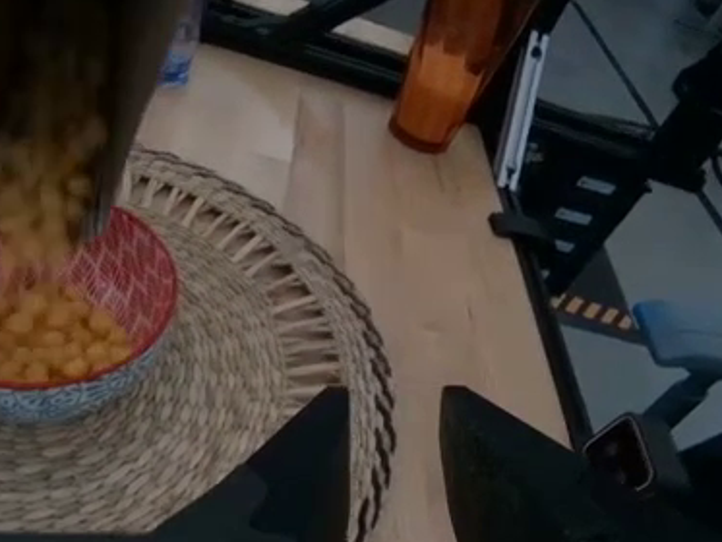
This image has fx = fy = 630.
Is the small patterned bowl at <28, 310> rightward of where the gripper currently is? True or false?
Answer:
False.
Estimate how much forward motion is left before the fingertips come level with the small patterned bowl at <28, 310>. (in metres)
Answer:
~0.152 metres.
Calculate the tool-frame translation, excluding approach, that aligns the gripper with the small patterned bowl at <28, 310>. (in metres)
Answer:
Left: 0.146 metres; down: 0.035 metres.
